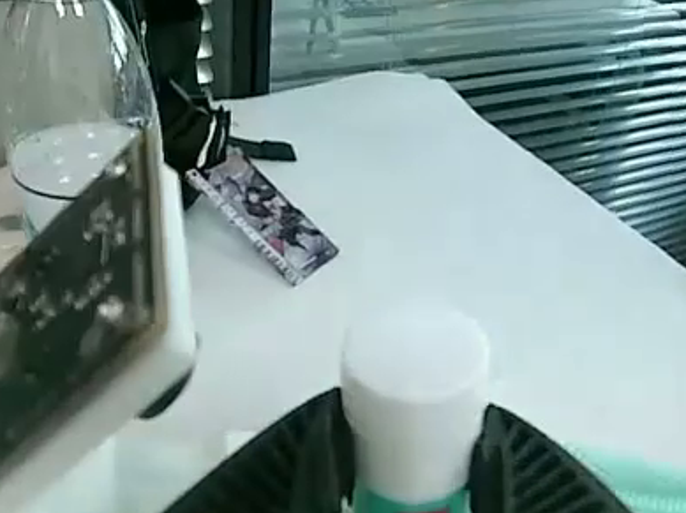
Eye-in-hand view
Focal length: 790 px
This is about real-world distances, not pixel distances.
What distance is there between the point at (496, 133) and the point at (358, 219)?

About 18.4 cm, straight-line.

What's the camera depth reading for the point at (358, 219)?

The depth is 55.3 cm.

What's the depth of the point at (305, 80) in this frame?

76.1 cm.

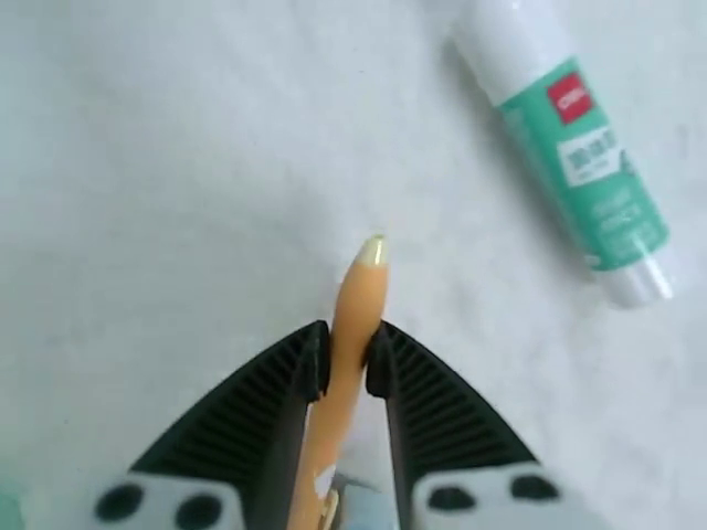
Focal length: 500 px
What distance is there between the point at (518, 399) and the point at (681, 407)?

About 5.8 cm, straight-line.

What's the camera depth reading for the glue stick located at (563, 145)?

The depth is 14.5 cm.

What's the depth of the point at (88, 288) in this frame?

17.7 cm.

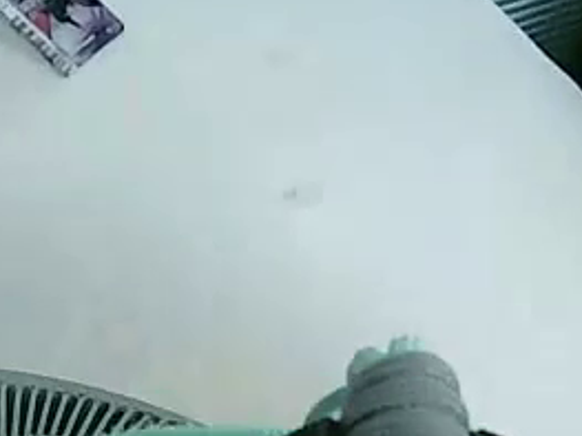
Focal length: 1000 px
What distance is there between the point at (377, 74) and the point at (315, 341)?

About 17.8 cm, straight-line.

What's the camera depth reading for the point at (499, 82)?

The depth is 57.5 cm.

What's the depth of the point at (173, 40) in this frame?

55.3 cm.

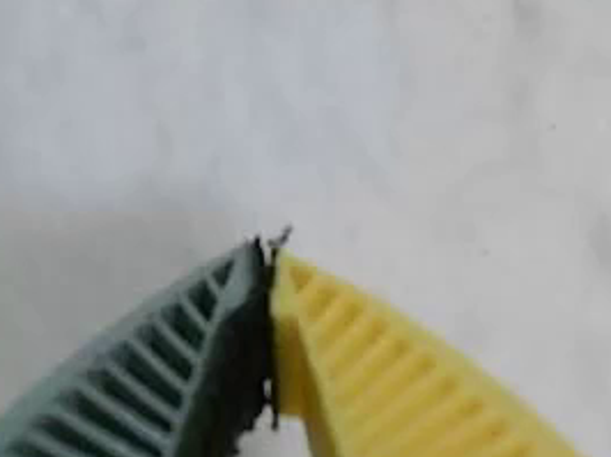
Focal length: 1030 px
What distance is there between the point at (345, 58) and the point at (207, 200)?

About 3.3 cm, straight-line.

What's the camera depth reading for the point at (17, 217)?

The depth is 17.2 cm.

What's the depth of the point at (336, 453) in this frame?

10.3 cm.

